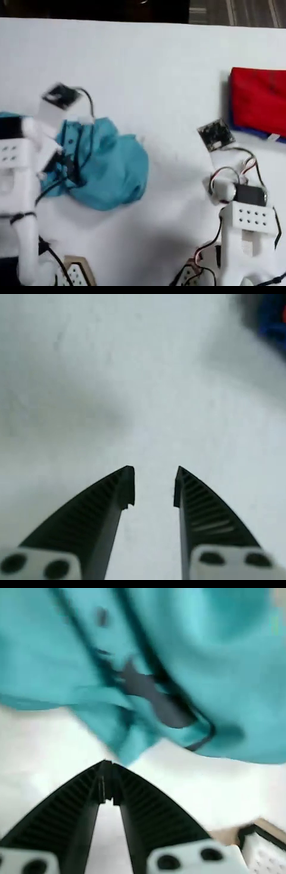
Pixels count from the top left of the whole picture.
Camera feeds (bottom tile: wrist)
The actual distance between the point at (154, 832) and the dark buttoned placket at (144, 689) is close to 11.6 centimetres.
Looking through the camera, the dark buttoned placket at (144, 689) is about 18.7 centimetres away.
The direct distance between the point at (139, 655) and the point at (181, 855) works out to 13.9 centimetres.
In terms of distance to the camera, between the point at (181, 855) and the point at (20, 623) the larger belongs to the point at (20, 623).
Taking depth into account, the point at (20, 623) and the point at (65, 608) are 3.3 centimetres apart.
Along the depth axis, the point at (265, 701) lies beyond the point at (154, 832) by 9.6 centimetres.
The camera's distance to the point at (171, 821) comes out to 9.3 centimetres.
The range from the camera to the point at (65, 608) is 17.4 centimetres.
